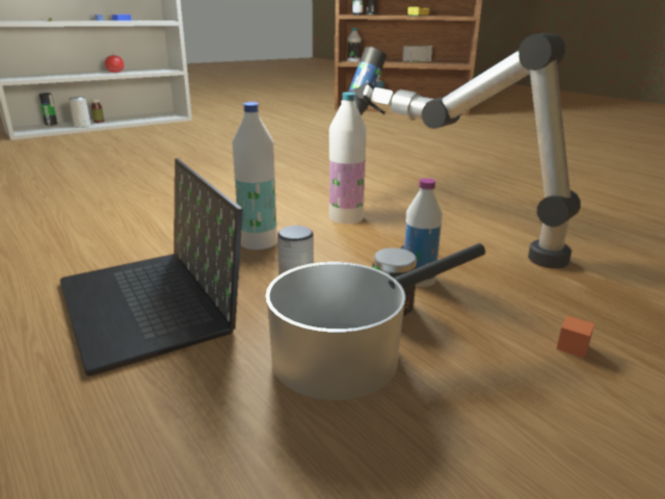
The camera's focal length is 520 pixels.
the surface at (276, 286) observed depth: 31 inches
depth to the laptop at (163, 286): 39 inches
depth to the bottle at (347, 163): 49 inches
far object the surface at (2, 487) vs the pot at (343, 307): the pot at (343, 307)
